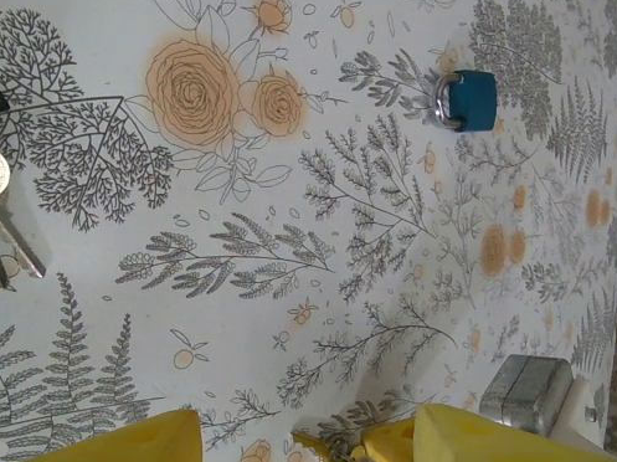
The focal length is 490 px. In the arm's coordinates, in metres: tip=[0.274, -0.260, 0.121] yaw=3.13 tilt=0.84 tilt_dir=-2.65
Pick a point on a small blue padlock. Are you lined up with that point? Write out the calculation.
Small blue padlock: at (467, 91)
Going straight down, the gripper lands at: (99, 338)
Gap right in the image ≈ 0.221 m
Gap up in the image ≈ 0.115 m
Image right, in the arm's axes = (cos(yaw), sin(yaw)) = (cos(3.13), sin(3.13)) = (-1.000, 0.012)
Image up, in the arm's axes = (-sin(yaw), cos(yaw)) = (-0.012, -1.000)
Move = gap right · image right + gap up · image up = 0.221 · (-1.000, 0.012) + 0.115 · (-0.012, -1.000) = (-0.222, -0.112) m
Target = tip + move = (0.274, -0.260) + (-0.222, -0.112) = (0.052, -0.372) m
Length of the move = √((-0.222)² + (-0.112)²) = 0.249 m
Lined up (within 0.02 m)? 0.249 ≥ 0.02, so no
